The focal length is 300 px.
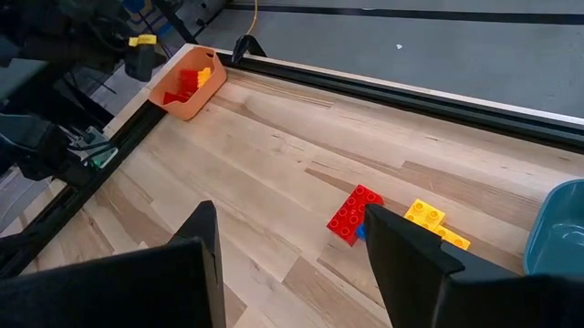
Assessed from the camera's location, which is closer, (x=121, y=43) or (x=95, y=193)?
(x=121, y=43)

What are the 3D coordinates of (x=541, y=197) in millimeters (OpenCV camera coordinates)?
(237, 31, 284)

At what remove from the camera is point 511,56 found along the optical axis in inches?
55.32

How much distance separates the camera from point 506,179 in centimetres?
30.5

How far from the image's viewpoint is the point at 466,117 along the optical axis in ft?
1.143

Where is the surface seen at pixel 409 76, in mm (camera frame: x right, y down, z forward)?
(604, -484, 1597)

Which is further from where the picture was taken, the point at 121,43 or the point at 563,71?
the point at 563,71

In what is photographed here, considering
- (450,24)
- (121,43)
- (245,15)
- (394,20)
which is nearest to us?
(121,43)

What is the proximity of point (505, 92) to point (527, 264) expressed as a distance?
4.557ft

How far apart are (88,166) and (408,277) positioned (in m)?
0.698

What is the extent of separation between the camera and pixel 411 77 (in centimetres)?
158.3

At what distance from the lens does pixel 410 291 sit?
7.6 centimetres

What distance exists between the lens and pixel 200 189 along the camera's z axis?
484 mm

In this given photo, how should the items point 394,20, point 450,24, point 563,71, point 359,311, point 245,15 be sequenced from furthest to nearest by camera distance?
1. point 245,15
2. point 394,20
3. point 450,24
4. point 563,71
5. point 359,311

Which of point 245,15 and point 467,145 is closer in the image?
point 467,145

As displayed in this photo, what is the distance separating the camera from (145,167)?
581mm

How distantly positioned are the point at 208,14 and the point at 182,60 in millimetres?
2966

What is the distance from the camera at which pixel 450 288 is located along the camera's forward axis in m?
0.060

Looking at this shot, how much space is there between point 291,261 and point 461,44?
1.693 metres

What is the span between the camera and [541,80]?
1.278 m

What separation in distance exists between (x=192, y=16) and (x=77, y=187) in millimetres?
3142

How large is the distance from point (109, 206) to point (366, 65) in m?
1.596

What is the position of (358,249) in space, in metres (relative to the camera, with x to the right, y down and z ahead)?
(0.067, 0.094, 0.329)
